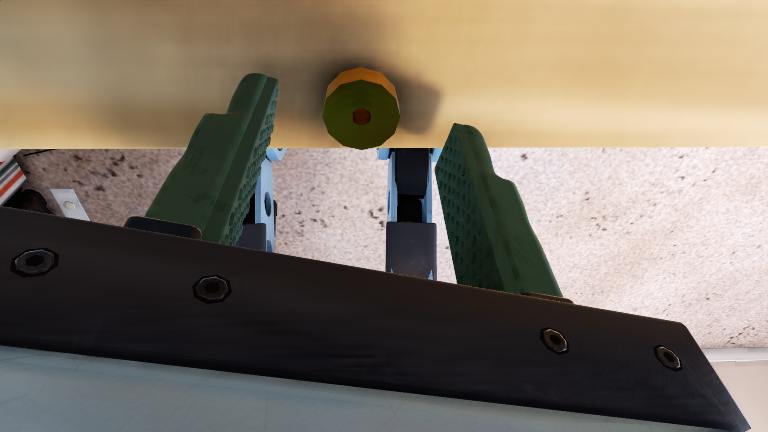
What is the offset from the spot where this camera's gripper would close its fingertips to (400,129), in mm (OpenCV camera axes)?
(14, -4, 25)

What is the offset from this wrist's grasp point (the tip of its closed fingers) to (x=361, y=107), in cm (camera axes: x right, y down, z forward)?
(0.0, -0.7, 0.3)

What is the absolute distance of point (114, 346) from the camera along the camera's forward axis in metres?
0.049

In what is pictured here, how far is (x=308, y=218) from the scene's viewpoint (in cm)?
131.0

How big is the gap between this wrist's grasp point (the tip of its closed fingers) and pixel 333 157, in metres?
1.042

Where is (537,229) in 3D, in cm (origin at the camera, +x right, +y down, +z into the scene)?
(47.2, 4.2, 137.3)

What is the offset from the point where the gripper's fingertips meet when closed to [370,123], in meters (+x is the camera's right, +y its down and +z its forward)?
(0.002, -0.003, 0.007)

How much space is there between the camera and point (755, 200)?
133.1cm

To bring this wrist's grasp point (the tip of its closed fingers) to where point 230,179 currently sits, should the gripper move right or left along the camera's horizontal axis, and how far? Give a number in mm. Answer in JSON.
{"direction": "left", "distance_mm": 26}

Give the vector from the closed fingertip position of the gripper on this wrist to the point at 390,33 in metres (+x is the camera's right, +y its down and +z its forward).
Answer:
(0.009, -0.032, 0.001)

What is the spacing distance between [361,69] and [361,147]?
1.07 inches

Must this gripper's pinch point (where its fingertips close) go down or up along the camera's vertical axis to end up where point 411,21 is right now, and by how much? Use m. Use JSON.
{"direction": "up", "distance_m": 0.035}

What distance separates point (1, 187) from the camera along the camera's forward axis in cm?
108.4

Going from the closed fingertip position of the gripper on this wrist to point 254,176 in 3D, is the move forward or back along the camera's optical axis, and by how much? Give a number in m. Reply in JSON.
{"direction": "back", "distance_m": 0.035}

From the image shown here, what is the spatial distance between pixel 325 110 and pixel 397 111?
2.5 centimetres

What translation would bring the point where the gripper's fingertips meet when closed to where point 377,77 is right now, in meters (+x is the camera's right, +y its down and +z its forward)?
(0.005, -0.017, 0.001)

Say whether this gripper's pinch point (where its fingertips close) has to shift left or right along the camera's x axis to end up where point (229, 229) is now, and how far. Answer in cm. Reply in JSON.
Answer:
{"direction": "left", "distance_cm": 2.5}

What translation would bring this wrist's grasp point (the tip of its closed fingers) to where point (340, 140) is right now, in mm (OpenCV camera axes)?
(-8, 3, 11)

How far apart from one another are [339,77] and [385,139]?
0.027m

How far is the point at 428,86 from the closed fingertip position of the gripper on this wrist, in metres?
0.032
